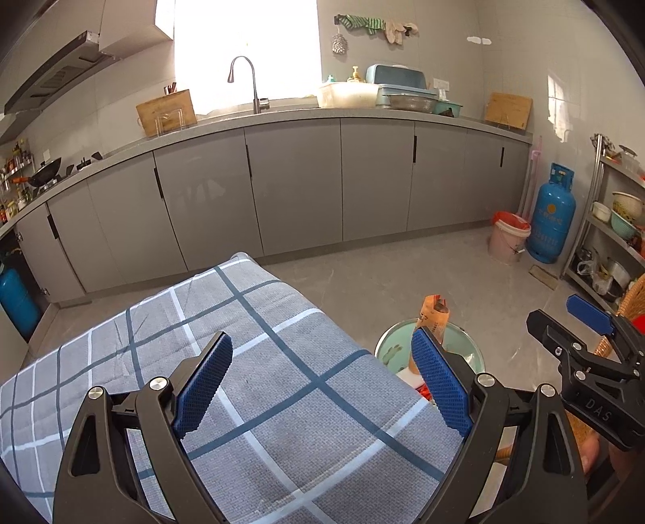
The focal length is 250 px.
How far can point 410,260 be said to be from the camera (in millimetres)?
1313

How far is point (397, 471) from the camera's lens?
172 mm

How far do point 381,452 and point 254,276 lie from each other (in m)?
0.36

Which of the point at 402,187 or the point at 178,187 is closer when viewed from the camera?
the point at 178,187

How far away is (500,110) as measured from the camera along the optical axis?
1.36 metres

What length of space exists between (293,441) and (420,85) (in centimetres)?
182.3

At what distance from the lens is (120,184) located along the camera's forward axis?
845 millimetres

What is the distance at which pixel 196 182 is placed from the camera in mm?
971

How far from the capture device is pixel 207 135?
0.87 metres

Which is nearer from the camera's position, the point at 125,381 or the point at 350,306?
the point at 125,381

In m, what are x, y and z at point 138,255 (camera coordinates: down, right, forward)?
(-0.048, -0.955, 1.059)

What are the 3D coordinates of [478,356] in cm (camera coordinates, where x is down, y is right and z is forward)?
(17.6, 30.4, 38.2)

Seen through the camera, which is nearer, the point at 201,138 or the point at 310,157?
the point at 201,138

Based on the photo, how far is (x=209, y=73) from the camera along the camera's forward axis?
108.0cm

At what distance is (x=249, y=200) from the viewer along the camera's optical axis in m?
1.09

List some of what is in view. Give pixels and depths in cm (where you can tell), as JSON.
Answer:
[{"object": "metal shelf", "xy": [608, 232]}, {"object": "grey checked tablecloth", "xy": [250, 363], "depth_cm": 29.9}, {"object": "basin", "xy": [389, 353]}]

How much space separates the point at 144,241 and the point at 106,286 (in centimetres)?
46.0

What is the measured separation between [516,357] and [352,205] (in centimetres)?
106.9
